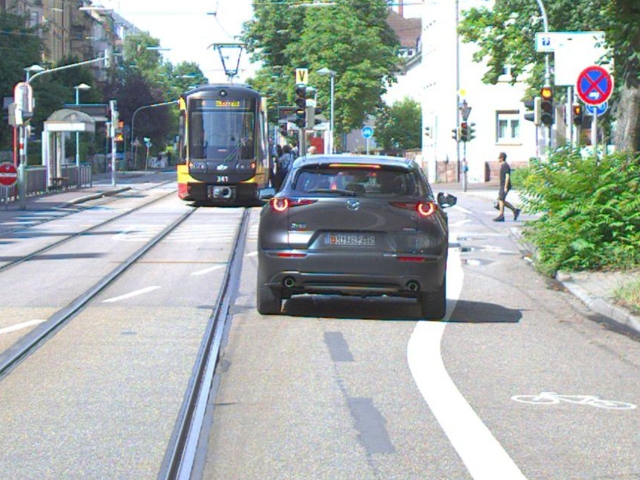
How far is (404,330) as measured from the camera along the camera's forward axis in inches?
889

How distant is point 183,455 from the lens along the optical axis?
13068 mm

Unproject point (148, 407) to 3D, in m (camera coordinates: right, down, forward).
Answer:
(-1.02, 0.99, 15.45)

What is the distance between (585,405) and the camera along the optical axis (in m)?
16.6

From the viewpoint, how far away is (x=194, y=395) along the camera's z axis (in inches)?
639

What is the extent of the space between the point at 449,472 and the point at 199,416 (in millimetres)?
2873

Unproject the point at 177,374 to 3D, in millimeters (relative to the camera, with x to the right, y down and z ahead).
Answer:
(-979, 920, 17770)

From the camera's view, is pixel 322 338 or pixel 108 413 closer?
pixel 108 413

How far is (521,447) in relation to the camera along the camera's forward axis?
45.1 feet

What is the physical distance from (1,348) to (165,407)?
15.8ft

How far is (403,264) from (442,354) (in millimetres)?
3618

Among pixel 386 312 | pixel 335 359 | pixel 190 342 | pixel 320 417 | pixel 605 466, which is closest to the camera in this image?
pixel 605 466

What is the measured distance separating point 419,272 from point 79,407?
8.46 meters

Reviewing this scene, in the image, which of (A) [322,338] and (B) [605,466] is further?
(A) [322,338]

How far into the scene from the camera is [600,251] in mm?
35187

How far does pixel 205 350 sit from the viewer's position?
20076mm

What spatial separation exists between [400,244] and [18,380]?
6552mm

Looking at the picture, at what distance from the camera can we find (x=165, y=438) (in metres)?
13.8

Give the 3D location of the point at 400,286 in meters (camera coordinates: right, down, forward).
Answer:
(0.73, 0.43, 23.57)

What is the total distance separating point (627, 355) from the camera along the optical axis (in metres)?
21.0

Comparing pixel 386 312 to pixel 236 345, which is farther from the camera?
pixel 386 312

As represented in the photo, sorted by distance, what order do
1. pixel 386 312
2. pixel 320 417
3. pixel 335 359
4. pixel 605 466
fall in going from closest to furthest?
pixel 605 466 < pixel 320 417 < pixel 335 359 < pixel 386 312

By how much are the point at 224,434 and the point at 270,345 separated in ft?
21.0
